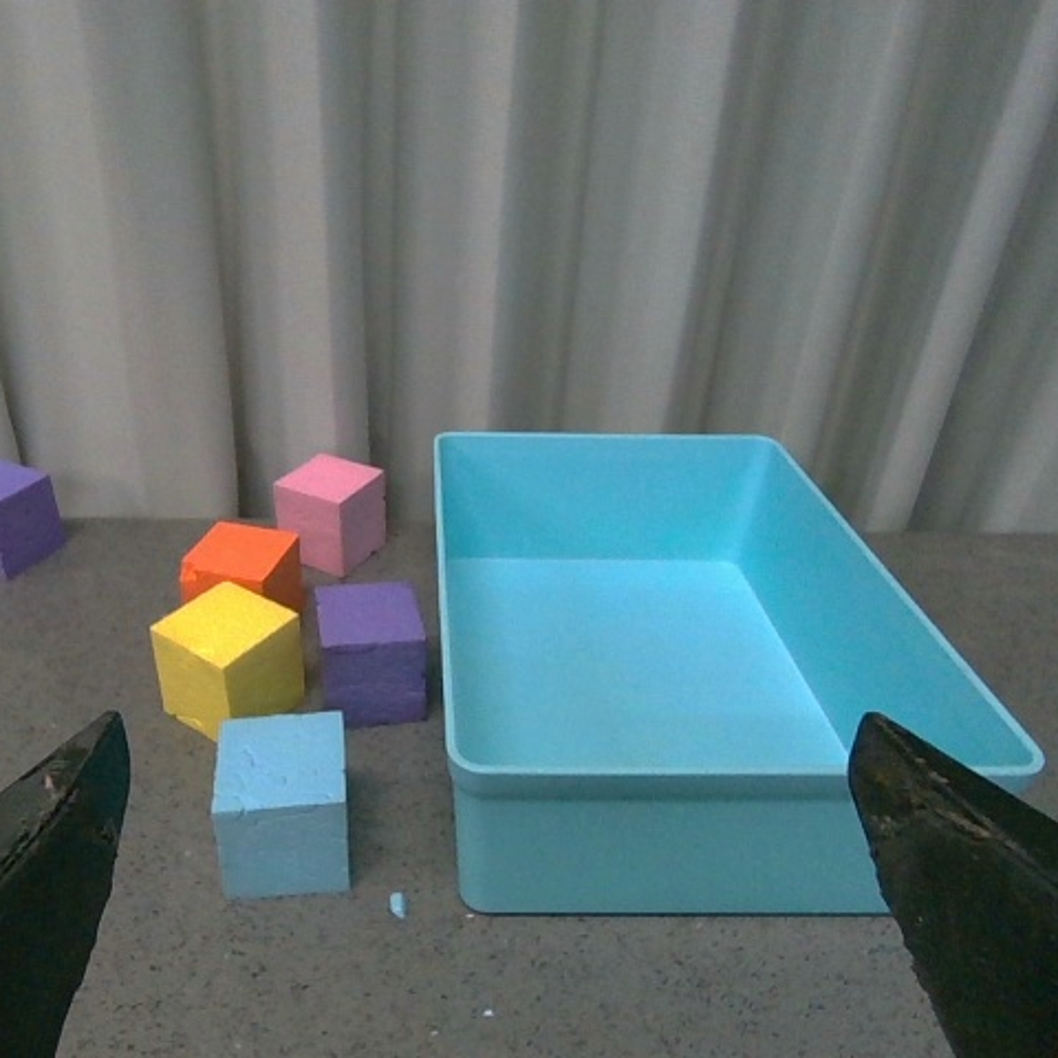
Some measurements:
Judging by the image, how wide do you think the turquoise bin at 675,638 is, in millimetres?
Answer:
278 millimetres.
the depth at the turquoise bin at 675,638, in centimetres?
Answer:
57.9 centimetres.
